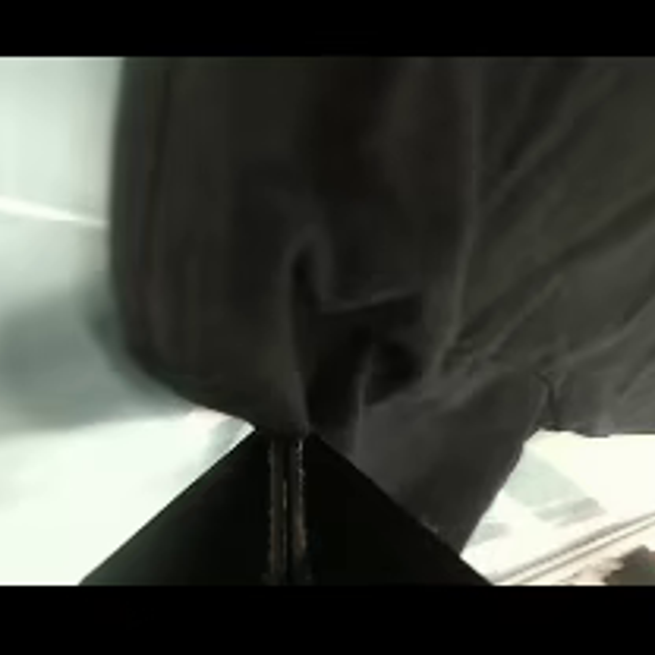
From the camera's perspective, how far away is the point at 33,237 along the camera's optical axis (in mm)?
110

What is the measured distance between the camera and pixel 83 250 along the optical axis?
4.59 inches

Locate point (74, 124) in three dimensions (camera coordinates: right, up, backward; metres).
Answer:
(-0.035, 0.028, -0.102)

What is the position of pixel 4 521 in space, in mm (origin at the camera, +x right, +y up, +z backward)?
(-64, -38, -146)

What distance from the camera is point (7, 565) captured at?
0.512 ft

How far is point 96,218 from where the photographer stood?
11.4cm

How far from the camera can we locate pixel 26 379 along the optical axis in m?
0.126

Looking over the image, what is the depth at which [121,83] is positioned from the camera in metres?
0.103

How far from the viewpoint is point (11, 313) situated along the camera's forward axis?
0.116 m

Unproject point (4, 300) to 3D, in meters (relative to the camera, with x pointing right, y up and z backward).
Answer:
(-0.049, 0.004, -0.113)

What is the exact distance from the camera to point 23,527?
0.496ft

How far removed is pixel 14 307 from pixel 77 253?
1.3 cm

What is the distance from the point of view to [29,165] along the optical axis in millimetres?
102
